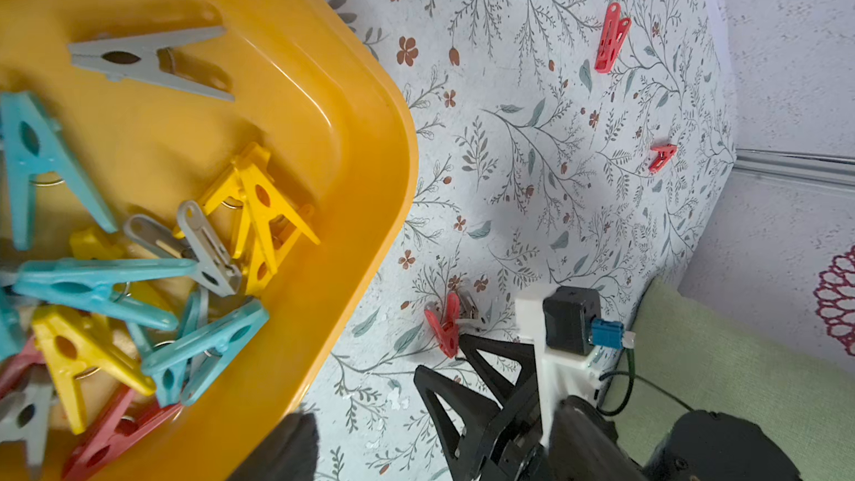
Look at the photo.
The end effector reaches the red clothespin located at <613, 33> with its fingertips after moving 16.6 centimeters to the right, 8.0 centimeters up and 33.3 centimeters forward.
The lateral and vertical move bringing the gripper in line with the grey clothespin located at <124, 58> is 12.8 centimeters to the left and 7.6 centimeters up.
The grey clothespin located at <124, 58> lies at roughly 14.9 centimeters from the camera.
